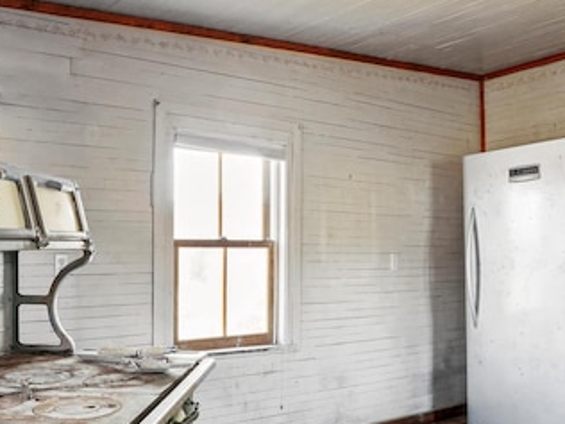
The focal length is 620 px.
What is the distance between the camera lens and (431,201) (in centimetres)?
490

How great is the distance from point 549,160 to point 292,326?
1.89 meters

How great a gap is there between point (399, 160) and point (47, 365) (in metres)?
3.24

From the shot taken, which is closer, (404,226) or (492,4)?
(492,4)

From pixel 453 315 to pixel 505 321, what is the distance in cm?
81

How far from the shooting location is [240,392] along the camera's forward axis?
3.78 metres

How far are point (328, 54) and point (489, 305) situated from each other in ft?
6.57

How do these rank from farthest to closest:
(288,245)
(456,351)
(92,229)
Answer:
(456,351) → (288,245) → (92,229)

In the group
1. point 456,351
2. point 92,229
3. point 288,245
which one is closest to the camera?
point 92,229

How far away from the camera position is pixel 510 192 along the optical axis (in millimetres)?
4232

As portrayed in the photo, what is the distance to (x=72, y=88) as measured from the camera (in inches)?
130

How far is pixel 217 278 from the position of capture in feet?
12.6

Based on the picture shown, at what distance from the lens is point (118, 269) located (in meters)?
3.38

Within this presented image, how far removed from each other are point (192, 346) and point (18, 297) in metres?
1.47

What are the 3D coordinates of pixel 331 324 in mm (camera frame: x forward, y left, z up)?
(4250, -326, -775)

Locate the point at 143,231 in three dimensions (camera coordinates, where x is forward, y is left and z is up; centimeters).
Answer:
(347, 79, -11)

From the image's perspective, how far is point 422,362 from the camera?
15.6 ft

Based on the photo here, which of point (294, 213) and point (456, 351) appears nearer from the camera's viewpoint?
point (294, 213)

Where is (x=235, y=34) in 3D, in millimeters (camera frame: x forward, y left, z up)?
(3951, 306, 1088)

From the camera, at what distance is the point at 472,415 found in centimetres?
430

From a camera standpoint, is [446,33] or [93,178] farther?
[446,33]

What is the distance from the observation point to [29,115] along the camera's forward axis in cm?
317

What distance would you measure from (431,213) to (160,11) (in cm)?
254
